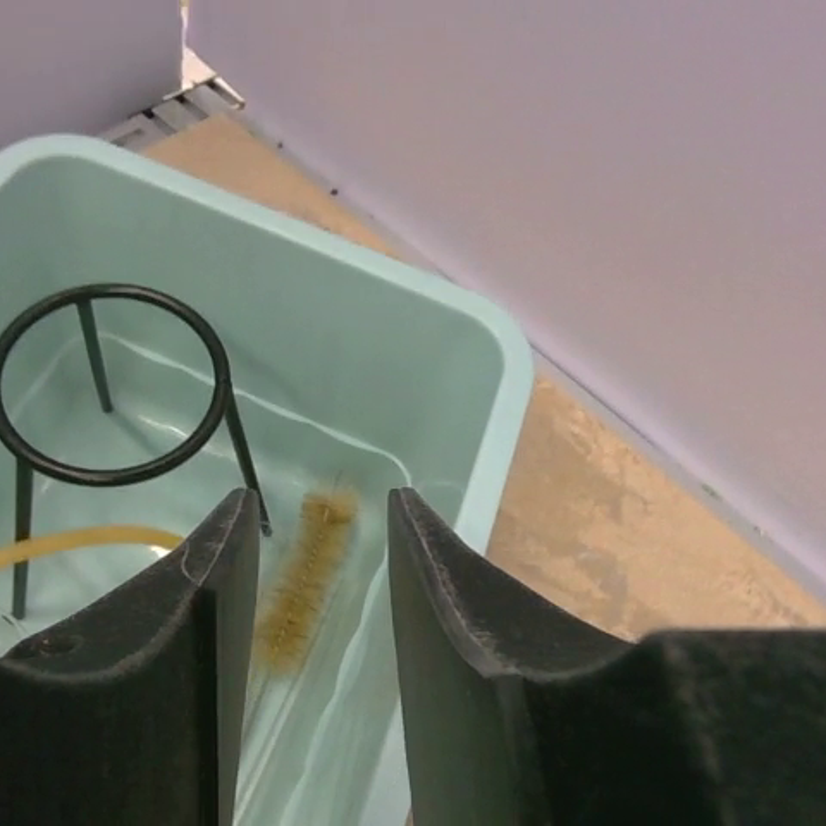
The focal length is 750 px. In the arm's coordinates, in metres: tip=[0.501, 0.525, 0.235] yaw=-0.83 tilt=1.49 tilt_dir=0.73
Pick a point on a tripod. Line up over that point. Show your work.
Tripod: pixel (104, 388)
Going straight down, the gripper lands at: (248, 719)
Offset right in the picture ≈ -0.078 m
Offset up in the picture ≈ 0.139 m
Picture right, in the arm's axes = (cos(yaw), sin(yaw)) = (cos(-0.83), sin(-0.83)) = (0.675, -0.738)
Picture up, in the arm's axes = (-sin(yaw), cos(yaw)) = (0.738, 0.675)
Move = offset right × picture right + offset up × picture up = -0.078 × (0.675, -0.738) + 0.139 × (0.738, 0.675) = (0.050, 0.151) m
New position = tip + move = (0.501, 0.525) + (0.050, 0.151) = (0.551, 0.676) m
Length of the move = √(0.050² + 0.151²) = 0.159 m
Lined up already (within 0.02 m)? 0.159 ≥ 0.02, so no
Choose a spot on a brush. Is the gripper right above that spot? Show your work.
Brush: pixel (308, 577)
Going straight down, the gripper lands at: (248, 719)
Offset right in the picture ≈ 0.024 m
Offset up in the picture ≈ 0.063 m
Picture right, in the arm's axes = (cos(yaw), sin(yaw)) = (cos(-0.83), sin(-0.83)) = (0.675, -0.738)
Picture up, in the arm's axes = (-sin(yaw), cos(yaw)) = (0.738, 0.675)
Move = offset right × picture right + offset up × picture up = 0.024 × (0.675, -0.738) + 0.063 × (0.738, 0.675) = (0.063, 0.025) m
New position = tip + move = (0.501, 0.525) + (0.063, 0.025) = (0.564, 0.550) m
Length of the move = √(0.063² + 0.025²) = 0.068 m
Lined up (within 0.02 m)? 0.068 ≥ 0.02, so no
